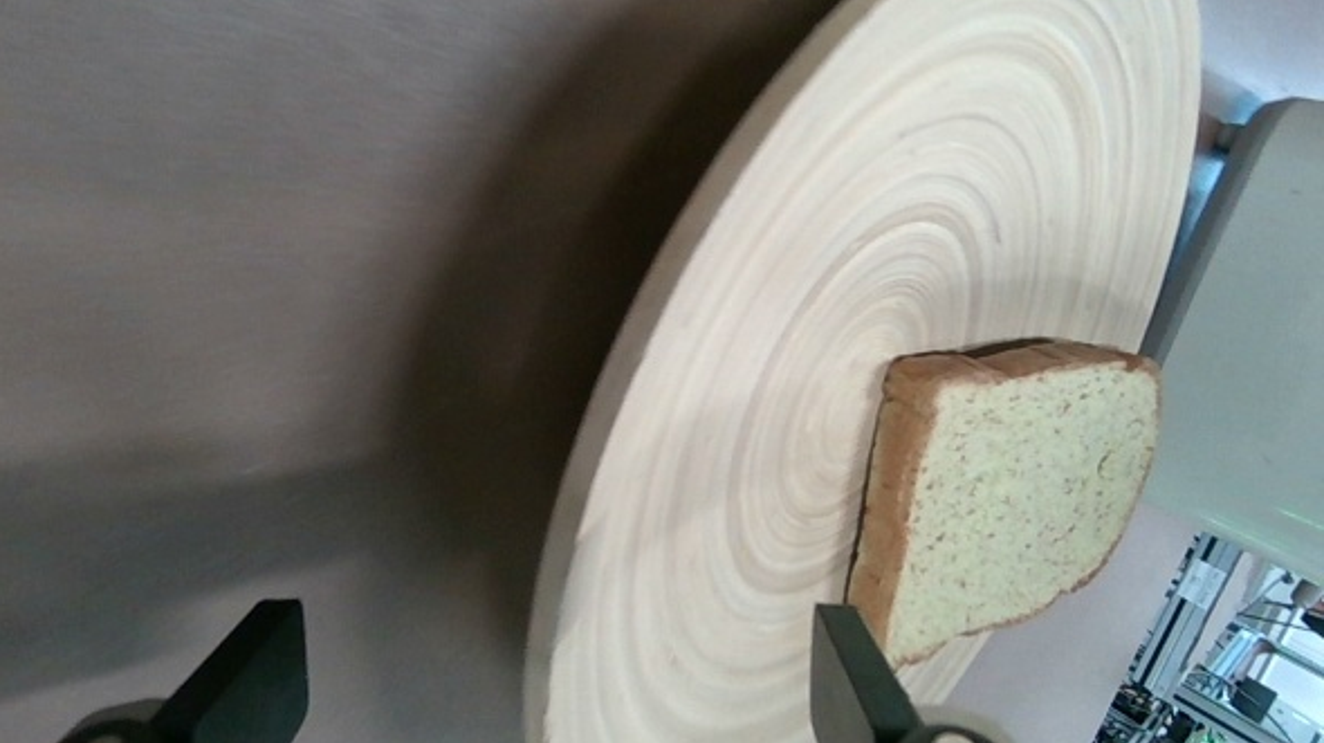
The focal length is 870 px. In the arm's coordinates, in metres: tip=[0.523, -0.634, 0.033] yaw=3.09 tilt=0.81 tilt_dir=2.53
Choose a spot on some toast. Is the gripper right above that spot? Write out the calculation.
Toast: pixel (1010, 494)
Spot straight below the gripper: (558, 655)
Offset right in the picture ~ 0.173 m
Offset up in the picture ~ -0.048 m (measured in the arm's xy plane; from this camera angle, the point appears above the landing spot)
Picture right, in the arm's axes = (cos(yaw), sin(yaw)) = (cos(3.09), sin(3.09)) = (-0.999, 0.052)
Picture up, in the arm's axes = (-sin(yaw), cos(yaw)) = (-0.052, -0.999)
Move = offset right * picture right + offset up * picture up = 0.173 * (-0.999, 0.052) + (-0.048) * (-0.052, -0.999) = (-0.170, 0.057) m
New position = tip + move = (0.523, -0.634) + (-0.170, 0.057) = (0.353, -0.577) m
Distance to move = sqrt((-0.170)**2 + 0.057**2) = 0.179 m
Lined up (within 0.02 m)? 0.179 >= 0.02, so no
